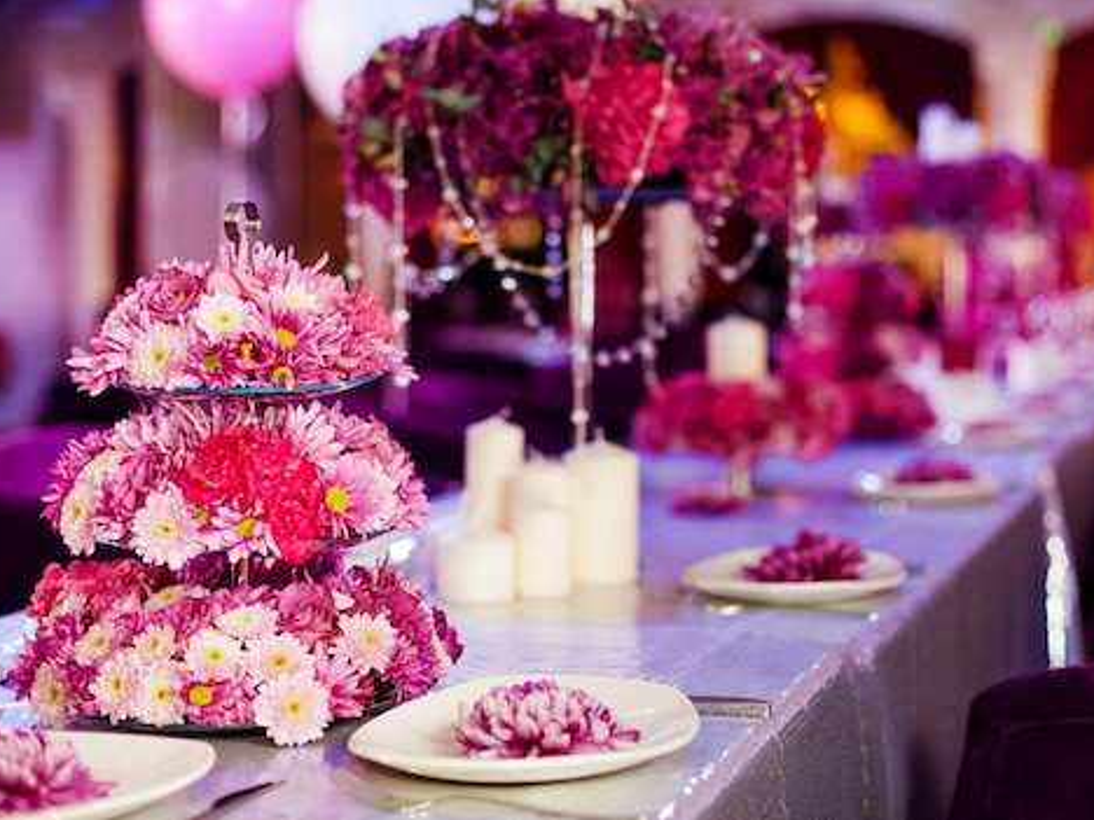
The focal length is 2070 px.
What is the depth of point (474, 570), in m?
2.65
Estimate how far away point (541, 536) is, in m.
2.71
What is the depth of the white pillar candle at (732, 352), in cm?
395.9
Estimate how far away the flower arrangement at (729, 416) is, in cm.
379.7
